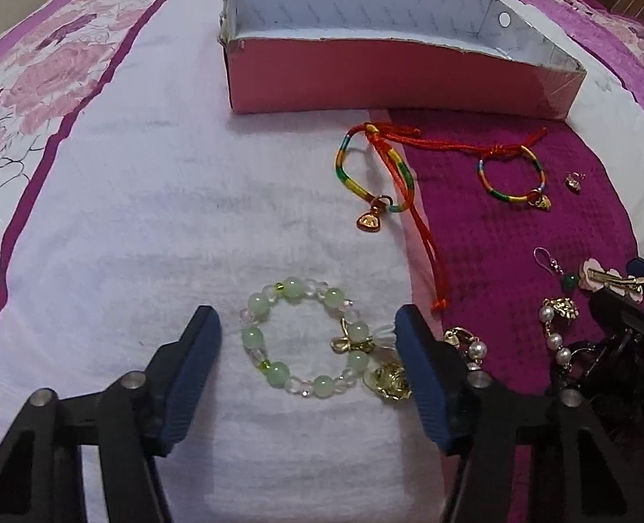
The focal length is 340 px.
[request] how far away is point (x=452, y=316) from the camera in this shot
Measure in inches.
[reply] Approx. 5.0 inches
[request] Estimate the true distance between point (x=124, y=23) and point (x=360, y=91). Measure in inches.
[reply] Approx. 11.4 inches
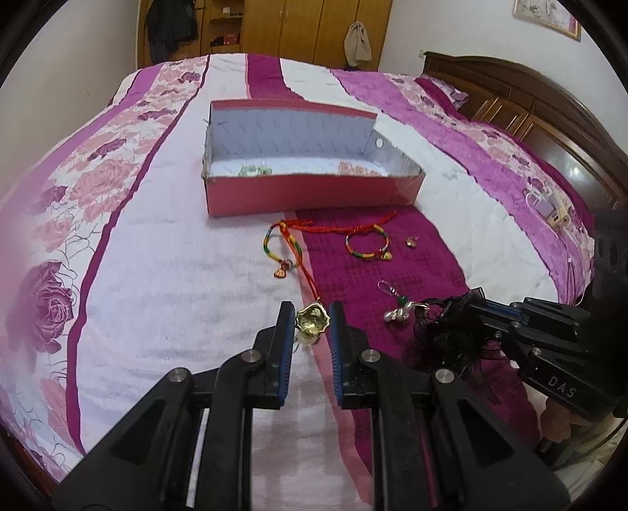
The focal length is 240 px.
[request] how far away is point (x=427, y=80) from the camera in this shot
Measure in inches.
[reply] Approx. 50.4 inches
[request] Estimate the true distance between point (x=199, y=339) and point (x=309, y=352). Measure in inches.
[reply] Approx. 3.1 inches
